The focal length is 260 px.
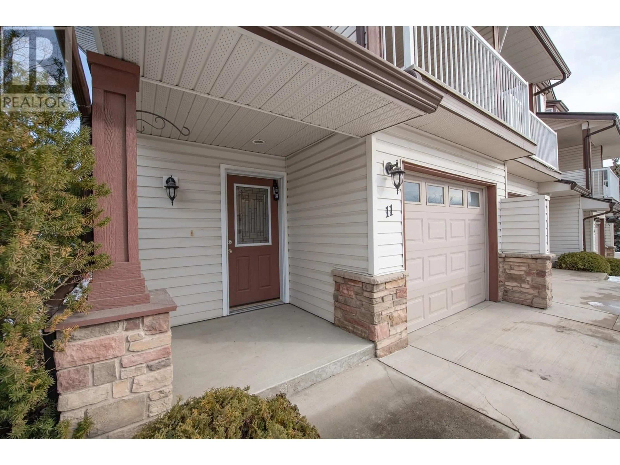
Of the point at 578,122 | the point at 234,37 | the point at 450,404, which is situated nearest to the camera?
the point at 234,37

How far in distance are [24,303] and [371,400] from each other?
2309 millimetres

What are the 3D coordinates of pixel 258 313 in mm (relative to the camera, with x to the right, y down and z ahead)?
(-745, 1168, 3797)

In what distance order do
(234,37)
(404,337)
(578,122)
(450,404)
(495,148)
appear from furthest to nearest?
(578,122) → (495,148) → (404,337) → (450,404) → (234,37)

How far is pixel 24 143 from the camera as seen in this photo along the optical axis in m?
1.20

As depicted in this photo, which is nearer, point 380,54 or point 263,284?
point 380,54

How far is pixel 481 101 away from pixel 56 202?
4.62 m

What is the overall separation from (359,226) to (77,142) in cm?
248

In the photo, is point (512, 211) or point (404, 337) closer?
point (404, 337)

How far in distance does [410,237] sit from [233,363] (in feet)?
8.58

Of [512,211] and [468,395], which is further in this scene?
[512,211]

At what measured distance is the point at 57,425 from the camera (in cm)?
137

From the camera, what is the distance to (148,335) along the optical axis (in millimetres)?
1603

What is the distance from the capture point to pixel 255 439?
130 cm

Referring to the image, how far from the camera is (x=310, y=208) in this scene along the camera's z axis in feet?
12.3

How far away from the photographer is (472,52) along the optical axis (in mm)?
3381

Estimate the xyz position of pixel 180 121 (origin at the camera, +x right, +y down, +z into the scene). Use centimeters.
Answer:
(-141, -121, 286)

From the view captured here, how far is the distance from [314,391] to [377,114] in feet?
8.36

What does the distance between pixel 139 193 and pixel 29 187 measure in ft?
6.95

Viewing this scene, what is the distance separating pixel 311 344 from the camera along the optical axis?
2.80m

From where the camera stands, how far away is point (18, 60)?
130 cm

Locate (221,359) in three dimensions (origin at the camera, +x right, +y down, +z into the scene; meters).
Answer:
(-0.84, 1.21, 2.49)

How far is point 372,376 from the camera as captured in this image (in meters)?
2.51
